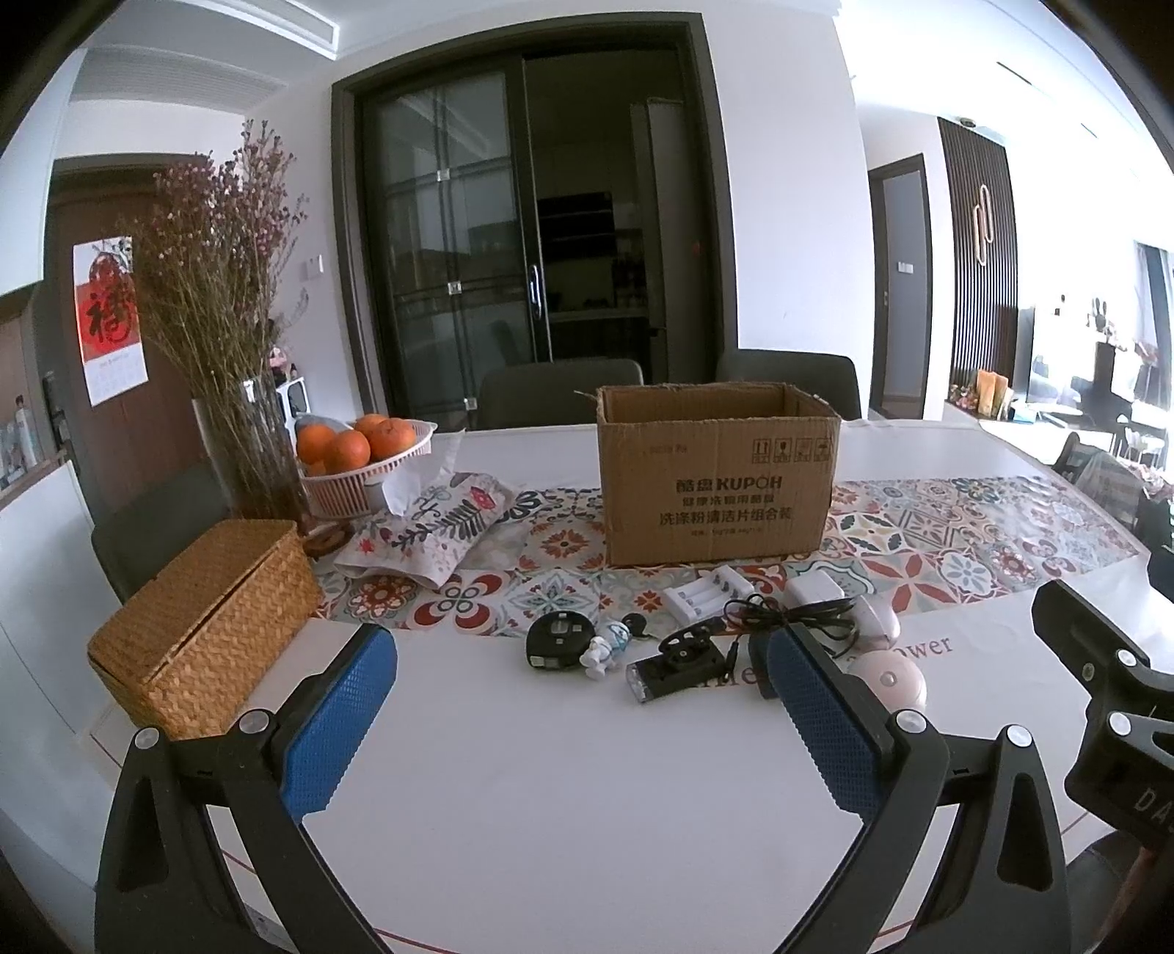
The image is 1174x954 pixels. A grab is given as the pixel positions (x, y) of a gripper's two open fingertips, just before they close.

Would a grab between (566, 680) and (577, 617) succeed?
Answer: Yes

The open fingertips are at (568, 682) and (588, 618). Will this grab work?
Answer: Yes

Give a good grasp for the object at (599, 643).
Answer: [[592, 693], [605, 620]]

